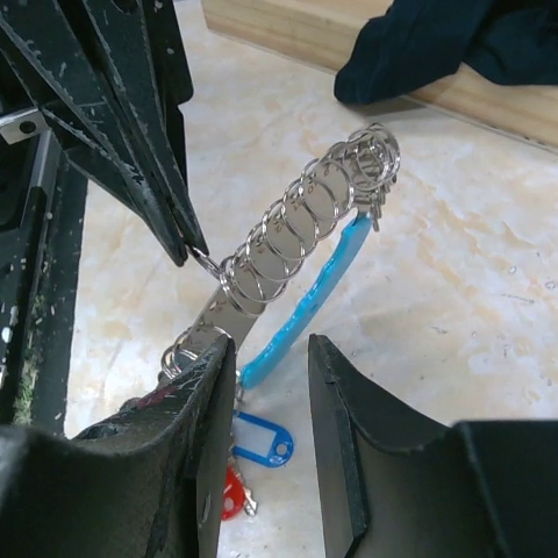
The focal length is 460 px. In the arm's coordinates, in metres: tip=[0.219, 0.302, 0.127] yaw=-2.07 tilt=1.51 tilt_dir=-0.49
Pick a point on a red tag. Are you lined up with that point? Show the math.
Red tag: pixel (233, 505)
Spot straight below the gripper: (292, 449)
Gap right in the image ~ -0.030 m
Gap up in the image ~ -0.028 m
Image right, in the arm's axes = (cos(yaw), sin(yaw)) = (cos(-2.07), sin(-2.07)) = (-0.479, -0.878)
Image up, in the arm's axes = (-sin(yaw), cos(yaw)) = (0.878, -0.479)
Move = gap right * image right + gap up * image up = -0.030 * (-0.479, -0.878) + (-0.028) * (0.878, -0.479) = (-0.010, 0.040) m
New position = tip + move = (0.219, 0.302) + (-0.010, 0.040) = (0.209, 0.342) m
Length of the move = sqrt((-0.010)**2 + 0.040**2) = 0.041 m
Lined up (within 0.02 m)? 0.041 >= 0.02, so no
